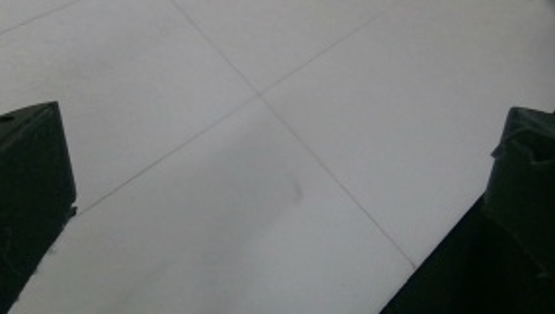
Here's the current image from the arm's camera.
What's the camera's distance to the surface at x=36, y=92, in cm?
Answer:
17.7 centimeters.
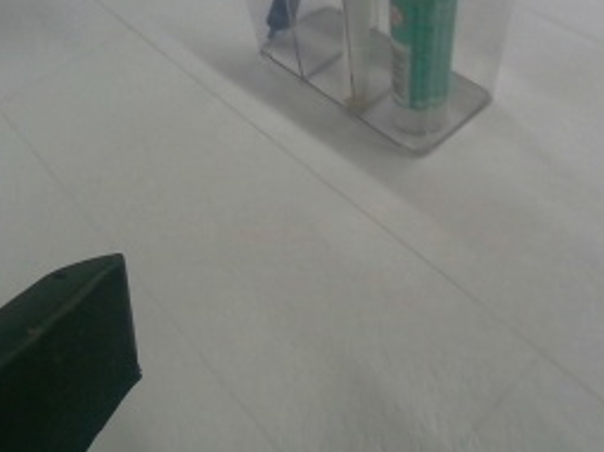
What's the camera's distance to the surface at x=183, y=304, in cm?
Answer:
22.0 centimeters.
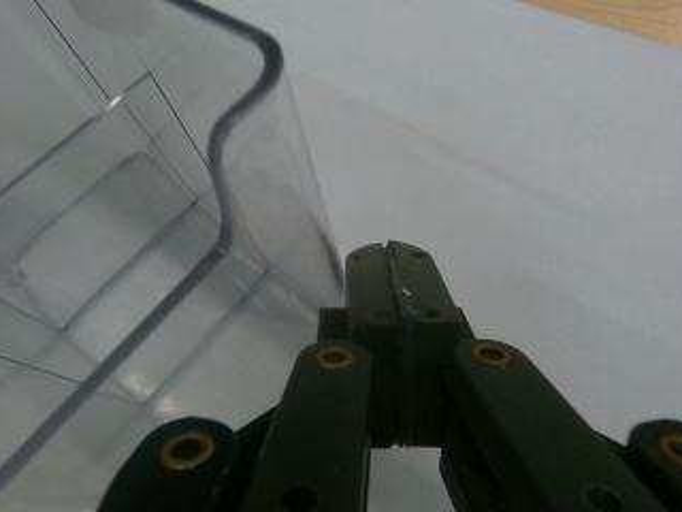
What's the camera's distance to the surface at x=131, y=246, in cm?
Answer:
17.1 centimeters.
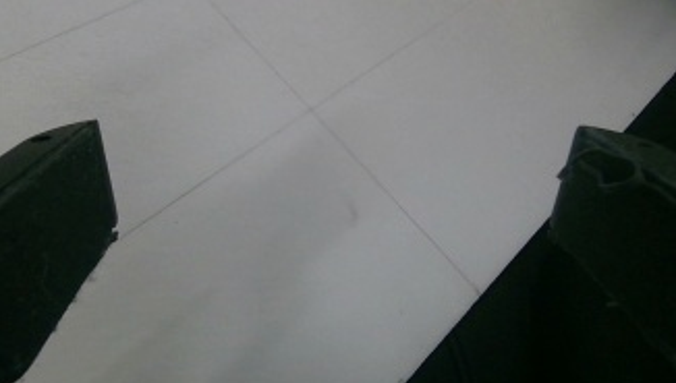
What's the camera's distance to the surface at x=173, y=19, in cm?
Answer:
20.3 centimeters.
